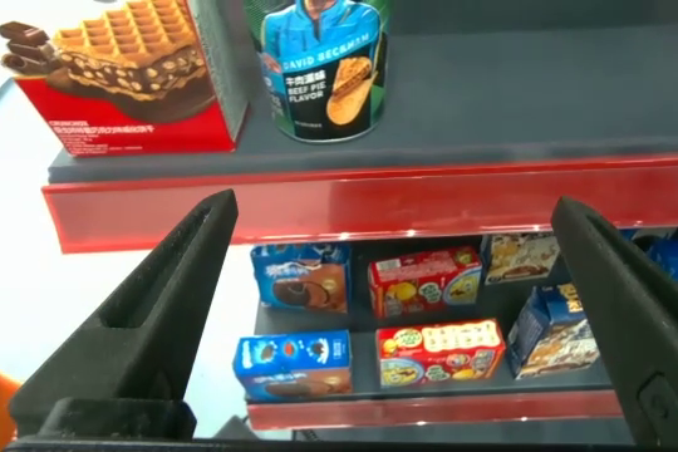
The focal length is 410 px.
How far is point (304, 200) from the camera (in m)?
0.23
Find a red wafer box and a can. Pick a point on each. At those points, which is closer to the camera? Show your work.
Red wafer box: at (441, 352), depth: about 48.3 cm
Can: at (320, 39), depth: about 19.2 cm
Comparison: 19.2 < 48.3
Closer: can
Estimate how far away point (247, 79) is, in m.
0.26
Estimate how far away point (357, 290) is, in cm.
62.9
